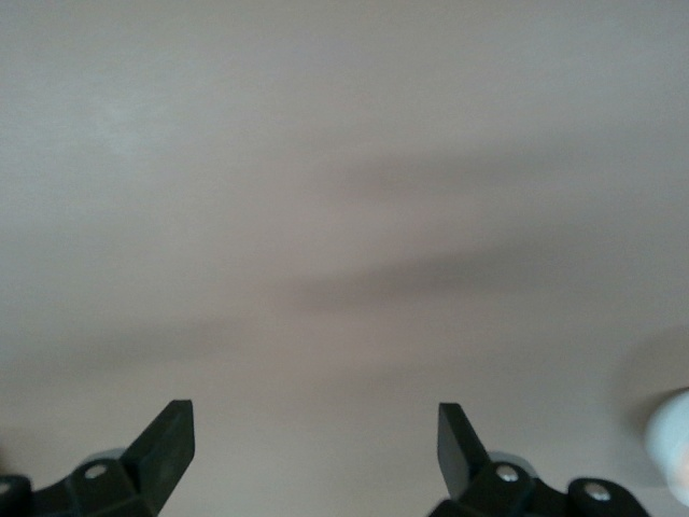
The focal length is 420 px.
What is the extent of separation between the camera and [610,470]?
0.421 metres

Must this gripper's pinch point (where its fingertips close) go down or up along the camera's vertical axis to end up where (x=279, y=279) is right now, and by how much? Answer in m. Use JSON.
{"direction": "up", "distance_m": 0.044}

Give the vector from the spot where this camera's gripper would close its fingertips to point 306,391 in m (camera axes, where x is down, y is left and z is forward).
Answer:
(0.057, 0.026, 0.207)

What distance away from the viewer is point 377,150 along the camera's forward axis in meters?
0.315

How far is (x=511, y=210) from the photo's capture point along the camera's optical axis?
0.336 metres

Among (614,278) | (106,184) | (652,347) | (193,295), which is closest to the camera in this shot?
(106,184)

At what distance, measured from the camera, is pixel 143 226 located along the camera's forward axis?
31.9cm

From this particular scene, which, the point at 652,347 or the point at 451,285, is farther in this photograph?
the point at 652,347

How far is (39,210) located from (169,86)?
137mm

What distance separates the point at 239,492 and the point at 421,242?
294 mm

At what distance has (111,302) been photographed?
0.334 m

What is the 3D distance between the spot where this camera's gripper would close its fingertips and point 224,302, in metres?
0.200

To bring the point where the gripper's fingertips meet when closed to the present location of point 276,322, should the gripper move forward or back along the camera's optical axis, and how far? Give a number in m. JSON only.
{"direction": "forward", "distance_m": 0.185}

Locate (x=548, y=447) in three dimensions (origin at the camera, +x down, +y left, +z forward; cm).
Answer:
(18.5, -19.9, 40.8)

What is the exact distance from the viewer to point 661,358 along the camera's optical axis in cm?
38.7

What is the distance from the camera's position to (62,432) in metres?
0.365

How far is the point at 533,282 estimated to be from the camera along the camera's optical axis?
356 millimetres

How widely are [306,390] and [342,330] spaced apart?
0.067 metres

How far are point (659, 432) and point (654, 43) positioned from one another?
0.351m

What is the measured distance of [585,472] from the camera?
0.420m

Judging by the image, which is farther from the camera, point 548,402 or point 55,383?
point 548,402

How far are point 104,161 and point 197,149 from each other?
6.8 cm

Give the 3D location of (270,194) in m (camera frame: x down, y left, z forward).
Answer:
(-0.050, 0.058, 0.319)

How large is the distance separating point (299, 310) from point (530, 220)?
20.3 centimetres

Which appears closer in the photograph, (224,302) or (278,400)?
(224,302)

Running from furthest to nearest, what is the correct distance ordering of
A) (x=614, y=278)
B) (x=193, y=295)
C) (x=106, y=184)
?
(x=614, y=278)
(x=193, y=295)
(x=106, y=184)

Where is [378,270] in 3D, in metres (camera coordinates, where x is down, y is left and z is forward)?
(0.009, -0.026, 0.343)
